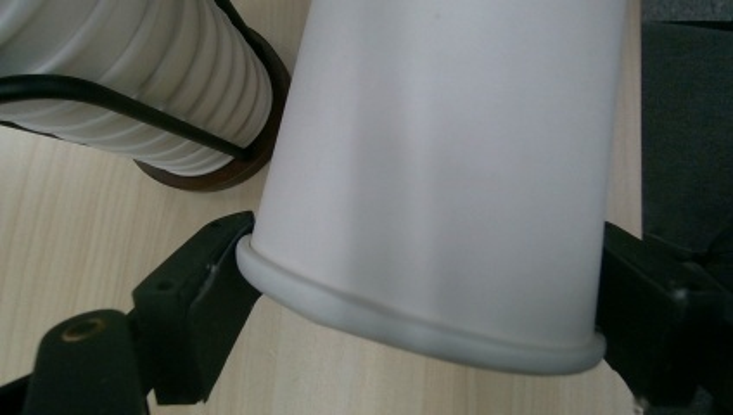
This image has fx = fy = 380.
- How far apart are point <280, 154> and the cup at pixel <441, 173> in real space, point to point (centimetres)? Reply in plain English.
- Roughly 3.2 centimeters.
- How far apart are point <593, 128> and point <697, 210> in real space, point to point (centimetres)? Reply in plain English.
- Roughly 30.0 centimeters.
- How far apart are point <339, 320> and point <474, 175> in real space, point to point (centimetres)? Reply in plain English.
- Roughly 3.0 centimeters.
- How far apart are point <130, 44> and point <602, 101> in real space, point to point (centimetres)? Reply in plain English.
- Roughly 13.2 centimeters.
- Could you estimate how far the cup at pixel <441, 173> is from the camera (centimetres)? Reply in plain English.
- It's about 5.7 centimeters away.
